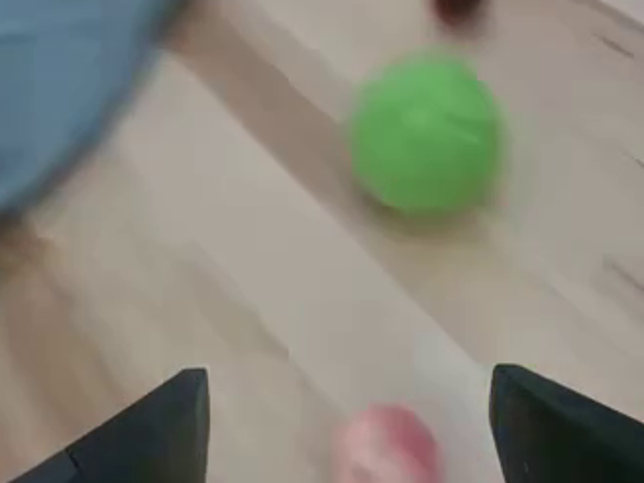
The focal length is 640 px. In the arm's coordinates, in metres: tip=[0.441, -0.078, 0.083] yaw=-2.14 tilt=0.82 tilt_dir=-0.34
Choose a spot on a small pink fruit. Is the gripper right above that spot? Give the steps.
Small pink fruit: pixel (387, 472)
Spot straight below the gripper: (394, 459)
Gap right in the image ≈ -0.002 m
Gap up in the image ≈ -0.004 m
Image right, in the arm's axes = (cos(yaw), sin(yaw)) = (cos(-2.14), sin(-2.14)) = (-0.539, -0.842)
Image up, in the arm's axes = (-sin(yaw), cos(yaw)) = (0.842, -0.539)
Move = gap right × image right + gap up × image up = -0.002 × (-0.539, -0.842) + (-0.004) × (0.842, -0.539) = (-0.002, 0.004) m
Target = tip + move = (0.441, -0.078) + (-0.002, 0.004) = (0.439, -0.074) m
Length of the move = √((-0.002)² + 0.004²) = 0.004 m
Lined up (within 0.02 m)? 0.004 < 0.02, so yes
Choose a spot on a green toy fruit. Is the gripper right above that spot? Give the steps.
Green toy fruit: pixel (427, 126)
Spot straight below the gripper: (394, 459)
Gap right in the image ≈ 0.018 m
Gap up in the image ≈ 0.095 m
Image right, in the arm's axes = (cos(yaw), sin(yaw)) = (cos(-2.14), sin(-2.14)) = (-0.539, -0.842)
Image up, in the arm's axes = (-sin(yaw), cos(yaw)) = (0.842, -0.539)
Move = gap right × image right + gap up × image up = 0.018 × (-0.539, -0.842) + 0.095 × (0.842, -0.539) = (0.070, -0.066) m
Target = tip + move = (0.441, -0.078) + (0.070, -0.066) = (0.511, -0.144) m
Length of the move = √(0.070² + (-0.066)²) = 0.096 m
Lined up (within 0.02 m)? 0.096 ≥ 0.02, so no
